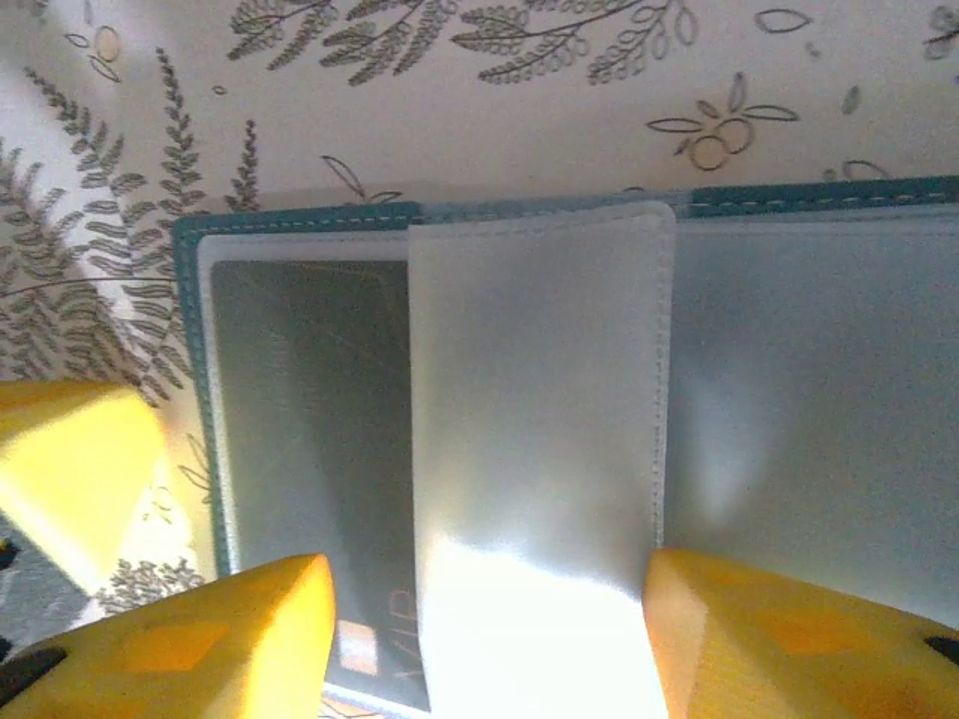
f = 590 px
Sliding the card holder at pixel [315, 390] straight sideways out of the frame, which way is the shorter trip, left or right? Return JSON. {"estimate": "left"}
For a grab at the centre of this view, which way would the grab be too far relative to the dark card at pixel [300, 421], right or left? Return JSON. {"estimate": "right"}
